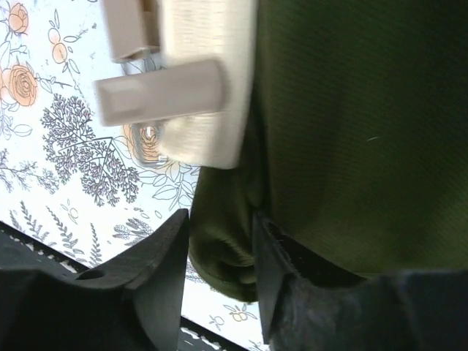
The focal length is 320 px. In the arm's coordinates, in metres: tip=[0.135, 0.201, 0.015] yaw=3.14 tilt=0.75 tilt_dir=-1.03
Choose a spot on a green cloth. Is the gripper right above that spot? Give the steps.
Green cloth: pixel (384, 170)
Spot straight below the gripper: (220, 216)
Offset right in the picture ~ 0.067 m
Offset up in the picture ~ 0.027 m
Picture right, in the arm's axes = (cos(yaw), sin(yaw)) = (cos(3.14), sin(3.14)) = (-1.000, 0.002)
Picture up, in the arm's axes = (-sin(yaw), cos(yaw)) = (-0.002, -1.000)
Move = offset right * picture right + offset up * picture up = 0.067 * (-1.000, 0.002) + 0.027 * (-0.002, -1.000) = (-0.067, -0.027) m
New position = tip + move = (0.135, 0.201) + (-0.067, -0.027) = (0.068, 0.174) m
Distance to move = sqrt((-0.067)**2 + (-0.027)**2) = 0.072 m
Lined up (within 0.02 m)? 0.072 >= 0.02, so no
